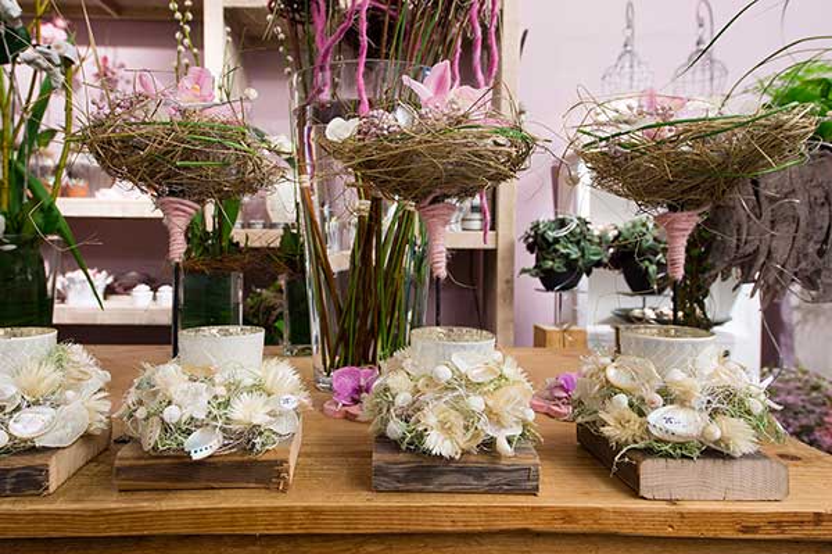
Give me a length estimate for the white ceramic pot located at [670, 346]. About 111 mm
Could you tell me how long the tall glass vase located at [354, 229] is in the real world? About 469 mm
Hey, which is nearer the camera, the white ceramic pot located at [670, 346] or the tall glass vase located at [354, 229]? The white ceramic pot
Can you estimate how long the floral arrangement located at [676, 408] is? About 220 mm
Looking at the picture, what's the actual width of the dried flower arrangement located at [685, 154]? About 264 mm
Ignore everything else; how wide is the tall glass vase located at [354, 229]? About 182 mm
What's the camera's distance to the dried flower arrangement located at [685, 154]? About 973 mm
